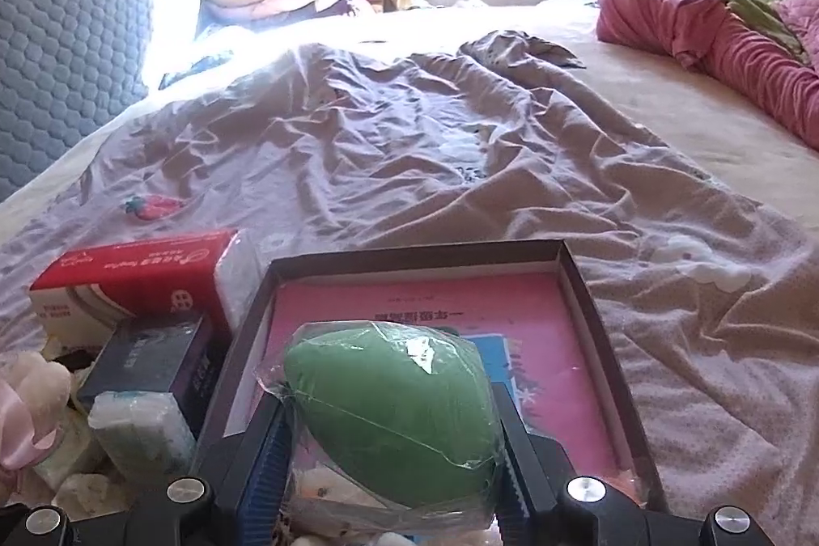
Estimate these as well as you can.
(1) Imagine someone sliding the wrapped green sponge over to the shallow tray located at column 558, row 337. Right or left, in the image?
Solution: right
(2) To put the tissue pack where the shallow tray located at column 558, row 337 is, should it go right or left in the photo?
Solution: right
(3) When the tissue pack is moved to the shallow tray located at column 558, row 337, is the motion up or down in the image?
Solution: up
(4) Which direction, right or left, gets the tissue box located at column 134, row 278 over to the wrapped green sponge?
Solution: right
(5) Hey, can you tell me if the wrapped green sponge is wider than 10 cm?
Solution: no
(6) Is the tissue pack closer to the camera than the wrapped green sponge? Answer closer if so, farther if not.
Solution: farther
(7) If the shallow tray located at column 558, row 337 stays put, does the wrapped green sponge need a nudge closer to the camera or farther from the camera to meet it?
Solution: farther
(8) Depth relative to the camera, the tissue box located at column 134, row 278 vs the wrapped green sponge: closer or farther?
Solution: farther
